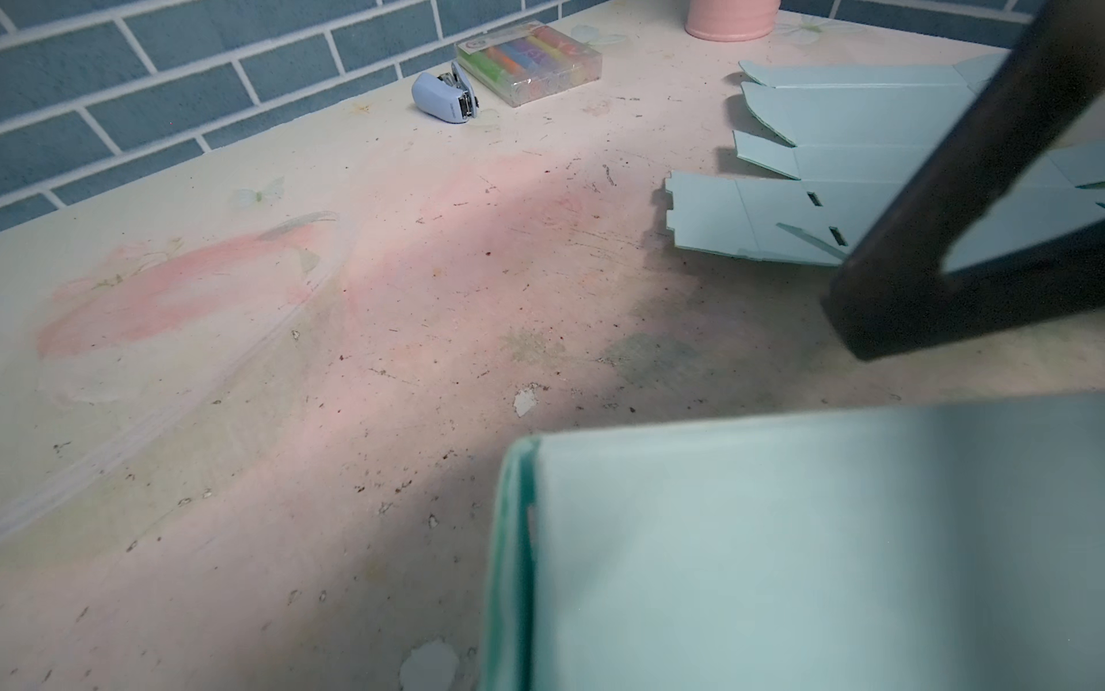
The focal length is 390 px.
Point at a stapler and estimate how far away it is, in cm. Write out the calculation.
Pixel: (441, 98)
Endpoints: (417, 108), (472, 87)
Size in pixels = √((472 - 417)² + (108 - 87)²) = 59 px
Real size ≈ 5.6 cm
Depth = focal length · real size / size in pixels = 390 · 5.6 / 59 = 37.0 cm
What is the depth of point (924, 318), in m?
0.063
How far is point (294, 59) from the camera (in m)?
0.393
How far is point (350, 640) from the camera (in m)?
0.132
